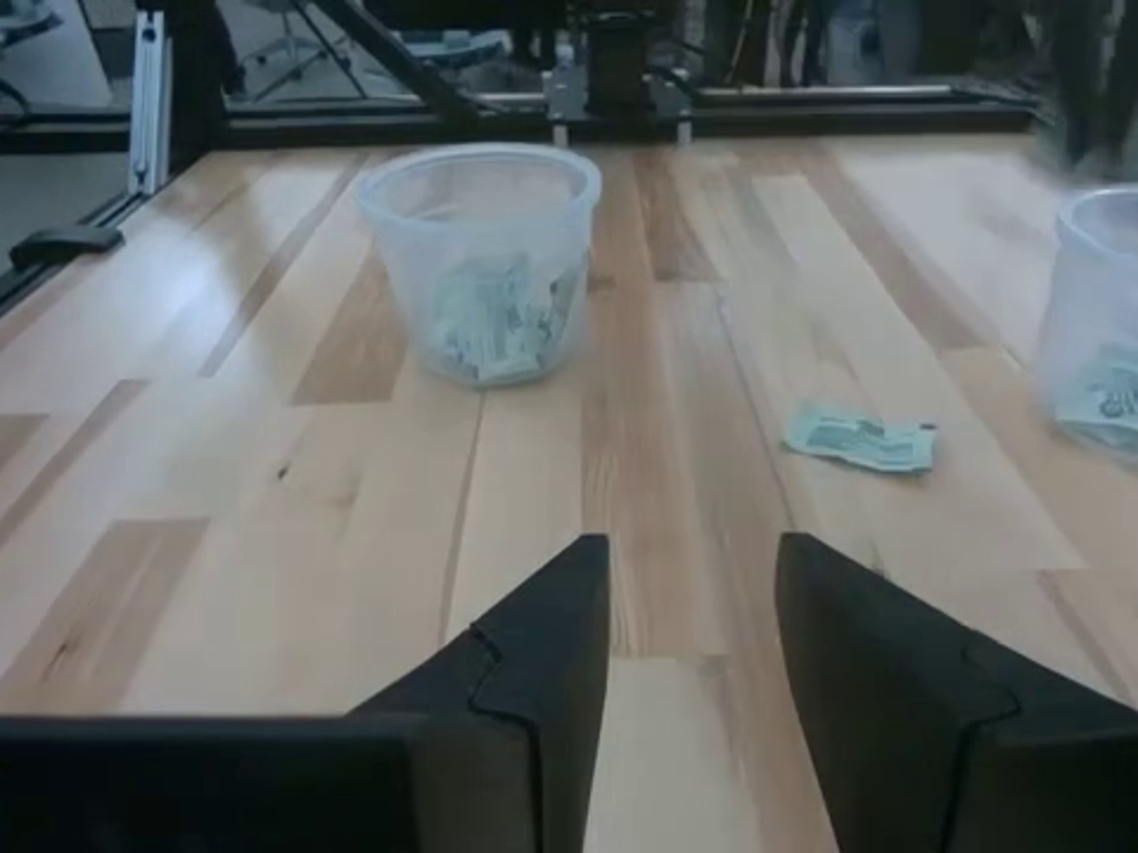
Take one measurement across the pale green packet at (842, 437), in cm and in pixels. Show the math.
Physical size ≈ 5.9 cm
Edges: (789, 428), (932, 453)
Apparent size = √((932 − 789)² + (453 − 428)²) = 145 px
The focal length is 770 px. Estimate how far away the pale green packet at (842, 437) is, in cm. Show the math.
Distance from the camera = focal length × physical size / apparent size = 770 × 5.9 / 145 = 31.3 cm
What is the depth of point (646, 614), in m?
0.252
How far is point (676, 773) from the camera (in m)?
0.209
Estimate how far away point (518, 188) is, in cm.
36.3
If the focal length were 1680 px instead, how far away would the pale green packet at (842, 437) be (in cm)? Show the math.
Distance from the camera = focal length × physical size / apparent size = 1680 × 5.9 / 145 = 68.4 cm
